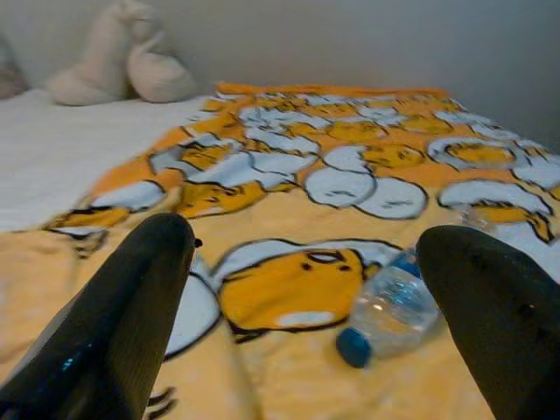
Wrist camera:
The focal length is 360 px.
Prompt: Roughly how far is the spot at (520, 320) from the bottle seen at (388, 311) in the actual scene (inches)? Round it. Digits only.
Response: 9

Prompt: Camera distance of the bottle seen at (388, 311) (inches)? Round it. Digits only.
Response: 12

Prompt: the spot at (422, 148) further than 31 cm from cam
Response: Yes.

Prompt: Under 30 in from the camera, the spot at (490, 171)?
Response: Yes.

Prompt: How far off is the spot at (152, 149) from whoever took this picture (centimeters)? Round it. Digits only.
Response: 73

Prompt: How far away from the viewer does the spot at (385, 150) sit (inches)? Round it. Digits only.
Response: 28

